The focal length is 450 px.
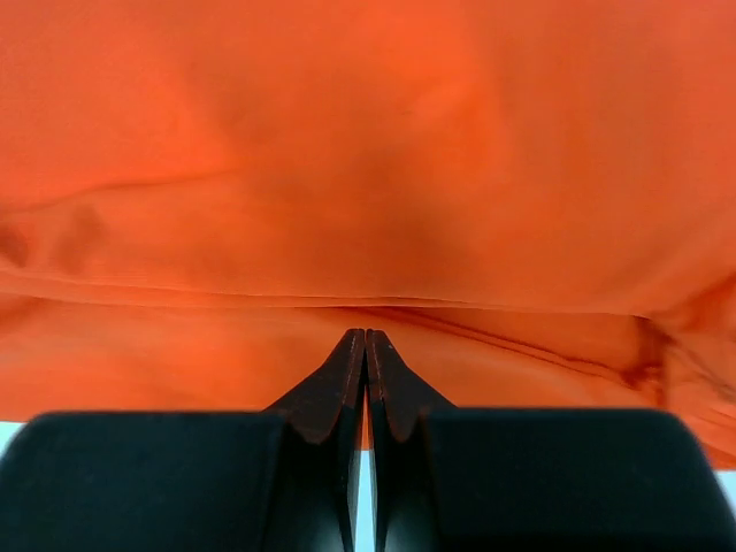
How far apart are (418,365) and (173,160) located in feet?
0.44

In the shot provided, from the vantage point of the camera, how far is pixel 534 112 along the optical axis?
0.569ft

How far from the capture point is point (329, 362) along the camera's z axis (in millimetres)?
109

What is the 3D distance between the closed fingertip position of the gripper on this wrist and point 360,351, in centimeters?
3.2

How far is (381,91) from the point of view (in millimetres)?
167

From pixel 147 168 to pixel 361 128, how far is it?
8.2 centimetres

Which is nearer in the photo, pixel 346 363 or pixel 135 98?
pixel 346 363

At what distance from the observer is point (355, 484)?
75 mm

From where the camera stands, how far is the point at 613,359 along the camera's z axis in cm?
21.6

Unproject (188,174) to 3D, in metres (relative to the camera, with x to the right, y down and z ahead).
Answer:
(-0.067, -0.038, 0.172)

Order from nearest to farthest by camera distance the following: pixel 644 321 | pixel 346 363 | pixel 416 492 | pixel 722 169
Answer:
1. pixel 416 492
2. pixel 346 363
3. pixel 722 169
4. pixel 644 321

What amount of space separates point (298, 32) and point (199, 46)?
3.5 cm

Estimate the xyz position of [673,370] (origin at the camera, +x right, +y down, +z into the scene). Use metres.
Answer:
(0.145, 0.045, 0.210)

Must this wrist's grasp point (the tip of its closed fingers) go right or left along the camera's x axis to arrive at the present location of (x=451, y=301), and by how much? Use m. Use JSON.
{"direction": "right", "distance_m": 0.039}

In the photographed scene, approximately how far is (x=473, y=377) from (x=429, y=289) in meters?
0.05

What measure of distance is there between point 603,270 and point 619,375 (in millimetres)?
57

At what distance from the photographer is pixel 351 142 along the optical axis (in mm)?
173

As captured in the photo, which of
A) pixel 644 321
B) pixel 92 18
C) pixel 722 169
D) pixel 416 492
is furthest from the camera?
pixel 644 321

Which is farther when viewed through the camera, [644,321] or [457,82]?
[644,321]

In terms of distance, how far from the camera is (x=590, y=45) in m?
0.17

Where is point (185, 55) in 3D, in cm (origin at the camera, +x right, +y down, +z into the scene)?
(-6.2, -7.6, 15.6)

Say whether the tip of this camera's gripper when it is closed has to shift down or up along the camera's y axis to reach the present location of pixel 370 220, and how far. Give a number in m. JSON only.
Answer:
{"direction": "up", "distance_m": 0.043}

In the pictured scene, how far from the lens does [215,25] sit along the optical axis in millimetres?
153

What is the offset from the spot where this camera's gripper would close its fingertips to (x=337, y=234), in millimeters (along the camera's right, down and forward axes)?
(-11, -37, 38)

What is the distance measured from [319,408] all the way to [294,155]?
11.7 cm

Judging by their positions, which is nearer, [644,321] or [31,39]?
[31,39]

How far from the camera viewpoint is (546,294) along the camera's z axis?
20.2 centimetres
